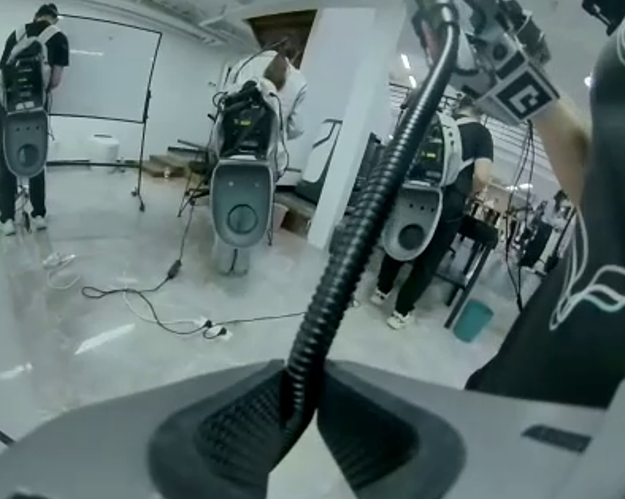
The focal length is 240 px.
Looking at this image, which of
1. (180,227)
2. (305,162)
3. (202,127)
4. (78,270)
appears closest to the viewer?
(78,270)

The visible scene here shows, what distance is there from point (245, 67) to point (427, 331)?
1899mm

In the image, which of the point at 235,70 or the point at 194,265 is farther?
the point at 194,265

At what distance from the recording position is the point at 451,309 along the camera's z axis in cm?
191.3

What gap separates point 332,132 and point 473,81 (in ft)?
8.415

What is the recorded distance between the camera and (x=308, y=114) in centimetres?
249.5

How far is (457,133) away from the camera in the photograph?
1.088m

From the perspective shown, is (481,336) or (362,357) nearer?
(362,357)

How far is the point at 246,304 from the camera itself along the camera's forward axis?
1.242m

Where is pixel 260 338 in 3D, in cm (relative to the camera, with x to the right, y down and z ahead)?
(-23.7, 41.5, 106.4)

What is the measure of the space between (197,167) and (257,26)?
2.314 metres

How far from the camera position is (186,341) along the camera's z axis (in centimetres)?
89.6

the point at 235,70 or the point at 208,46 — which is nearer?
the point at 235,70

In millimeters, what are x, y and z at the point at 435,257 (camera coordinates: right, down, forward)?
(729, 48, 1347)

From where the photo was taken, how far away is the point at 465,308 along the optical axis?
148.7 cm

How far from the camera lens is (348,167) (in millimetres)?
2021

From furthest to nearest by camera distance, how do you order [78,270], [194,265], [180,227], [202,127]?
[202,127]
[180,227]
[194,265]
[78,270]

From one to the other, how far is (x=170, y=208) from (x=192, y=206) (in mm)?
243

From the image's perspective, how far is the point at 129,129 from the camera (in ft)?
9.270

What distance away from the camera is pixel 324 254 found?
86.96 inches

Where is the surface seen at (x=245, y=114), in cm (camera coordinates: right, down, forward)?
(-30.0, -61.1, 97.2)

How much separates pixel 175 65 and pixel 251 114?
12.011ft

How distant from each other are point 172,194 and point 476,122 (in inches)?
112.14
